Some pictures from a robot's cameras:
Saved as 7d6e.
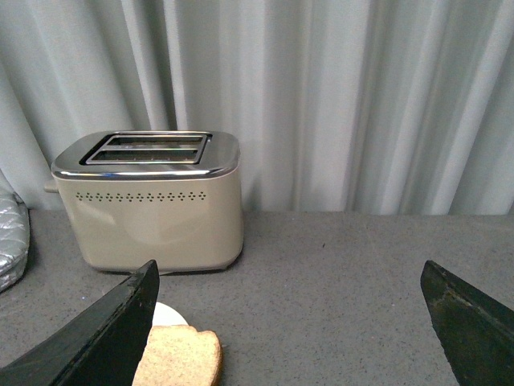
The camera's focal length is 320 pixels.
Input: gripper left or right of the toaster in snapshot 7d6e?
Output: right
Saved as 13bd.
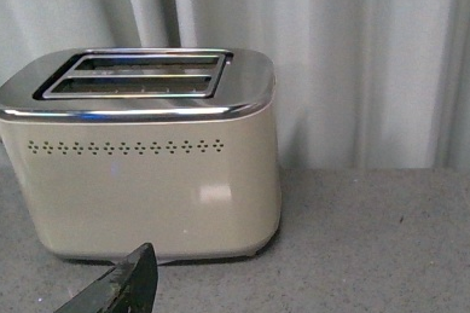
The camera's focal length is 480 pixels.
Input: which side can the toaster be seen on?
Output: left
